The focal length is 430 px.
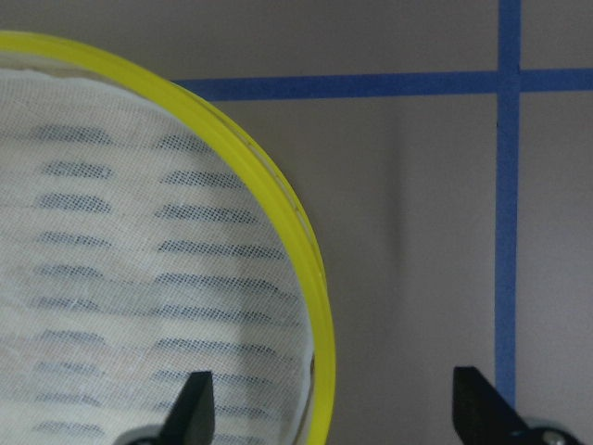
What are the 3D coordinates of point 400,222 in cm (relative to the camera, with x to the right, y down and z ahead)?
(4.5, 0.1, 19.5)

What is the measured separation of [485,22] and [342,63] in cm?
6.4

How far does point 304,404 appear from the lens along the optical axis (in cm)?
17.4

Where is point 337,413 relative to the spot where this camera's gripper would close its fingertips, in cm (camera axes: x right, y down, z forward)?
(0.6, 3.3, 4.6)

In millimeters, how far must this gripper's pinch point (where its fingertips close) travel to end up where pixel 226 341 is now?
48

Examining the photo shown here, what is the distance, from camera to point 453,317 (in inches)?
7.84

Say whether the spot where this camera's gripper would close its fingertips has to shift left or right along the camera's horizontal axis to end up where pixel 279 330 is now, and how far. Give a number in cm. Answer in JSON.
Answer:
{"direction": "left", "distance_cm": 2.0}

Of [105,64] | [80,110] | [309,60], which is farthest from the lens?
[309,60]

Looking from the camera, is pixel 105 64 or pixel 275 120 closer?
pixel 105 64

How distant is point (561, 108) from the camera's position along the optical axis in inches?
7.42

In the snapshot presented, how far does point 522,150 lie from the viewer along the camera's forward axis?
19.1cm

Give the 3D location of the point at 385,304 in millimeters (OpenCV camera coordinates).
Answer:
(39, 39, 199)

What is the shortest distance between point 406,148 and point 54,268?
0.158 meters

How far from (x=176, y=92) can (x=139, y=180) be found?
0.167 feet

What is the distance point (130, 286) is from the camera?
0.177 metres

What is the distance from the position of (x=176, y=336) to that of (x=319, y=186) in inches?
3.50

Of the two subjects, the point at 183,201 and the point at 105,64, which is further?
the point at 183,201

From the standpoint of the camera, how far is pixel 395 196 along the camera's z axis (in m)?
0.193

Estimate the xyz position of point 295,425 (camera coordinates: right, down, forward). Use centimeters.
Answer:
(-0.3, 8.6, 17.9)

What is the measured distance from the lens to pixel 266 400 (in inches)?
7.21

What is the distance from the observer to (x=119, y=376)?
181mm

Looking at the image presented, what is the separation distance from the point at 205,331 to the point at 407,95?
0.134m

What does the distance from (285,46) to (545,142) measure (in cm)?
12.2

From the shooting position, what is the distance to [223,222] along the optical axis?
17.3 centimetres

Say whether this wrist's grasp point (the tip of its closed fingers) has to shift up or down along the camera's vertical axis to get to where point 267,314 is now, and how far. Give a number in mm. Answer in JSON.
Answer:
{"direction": "up", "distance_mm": 21}

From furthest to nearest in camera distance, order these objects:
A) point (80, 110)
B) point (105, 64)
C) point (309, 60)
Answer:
point (309, 60) → point (80, 110) → point (105, 64)

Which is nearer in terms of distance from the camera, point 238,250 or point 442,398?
point 238,250
